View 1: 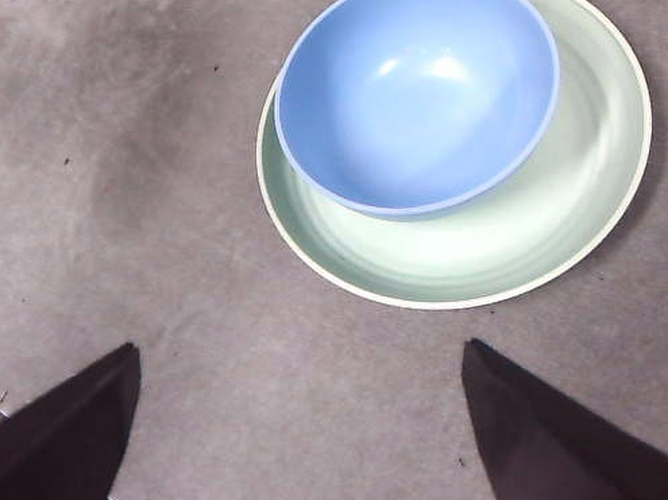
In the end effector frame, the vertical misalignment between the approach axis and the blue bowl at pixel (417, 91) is 1.1 centimeters up.
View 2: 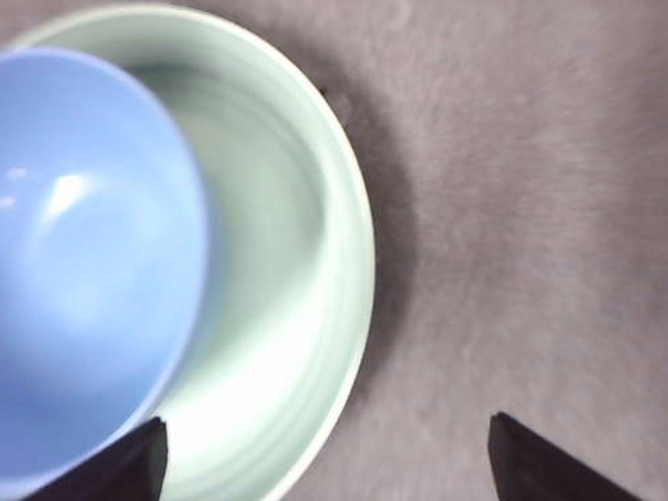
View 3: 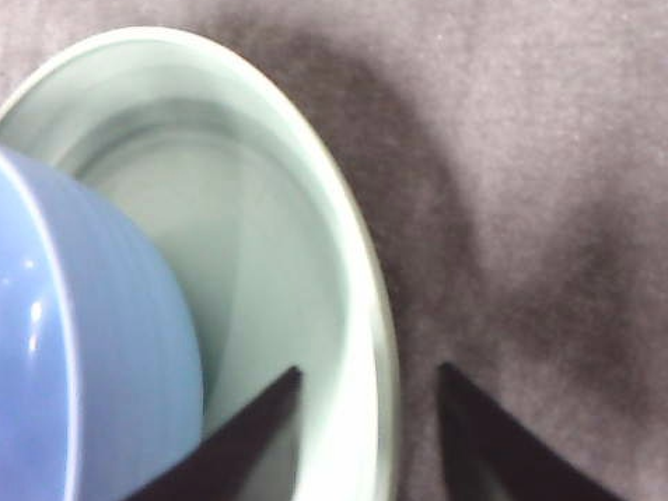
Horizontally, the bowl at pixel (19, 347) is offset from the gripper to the left.
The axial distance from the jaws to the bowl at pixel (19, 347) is 6.3 centimeters.
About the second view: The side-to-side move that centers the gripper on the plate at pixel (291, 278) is 1.4 centimeters to the left.
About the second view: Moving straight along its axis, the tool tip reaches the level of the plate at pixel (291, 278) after 10.3 centimeters.
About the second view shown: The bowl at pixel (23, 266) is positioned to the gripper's left.
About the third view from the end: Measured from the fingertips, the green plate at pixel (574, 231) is 21.2 centimeters away.
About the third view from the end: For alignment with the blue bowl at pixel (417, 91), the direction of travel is right.
